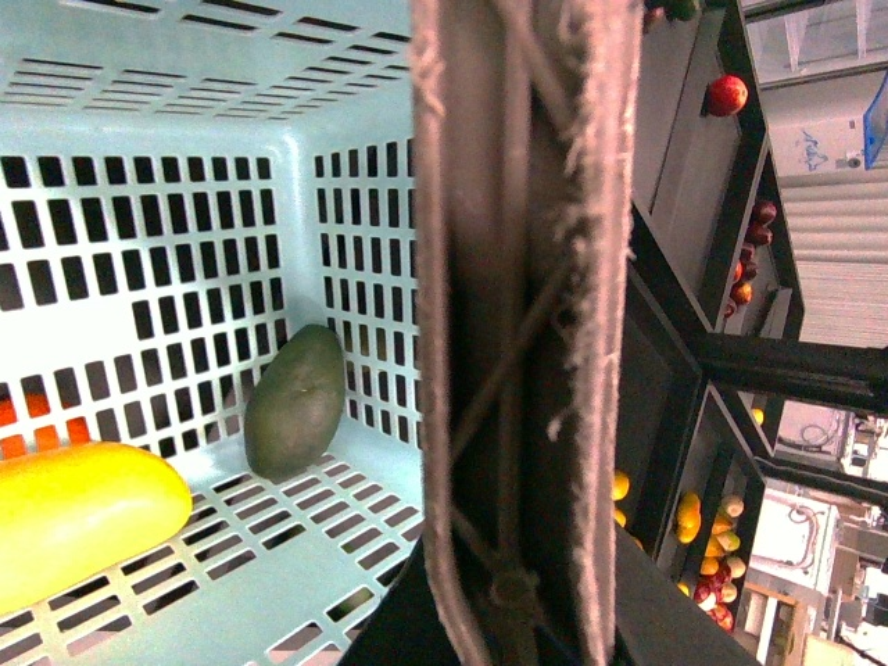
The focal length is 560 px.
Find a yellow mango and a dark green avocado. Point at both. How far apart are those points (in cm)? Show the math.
Yellow mango: at (78, 536), depth ≈ 23.3 cm
Dark green avocado: at (293, 404), depth ≈ 32.0 cm
Difference in the image plane ≈ 8.2 cm
Depth difference = 32.0 - 23.3 = 8.7 cm
Total distance = √(difference in the image plane² + depth difference²) = √(8.2² + 8.7²) = 12.0 cm
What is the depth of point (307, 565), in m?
0.28
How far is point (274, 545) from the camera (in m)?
0.29
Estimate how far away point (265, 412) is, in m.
0.32
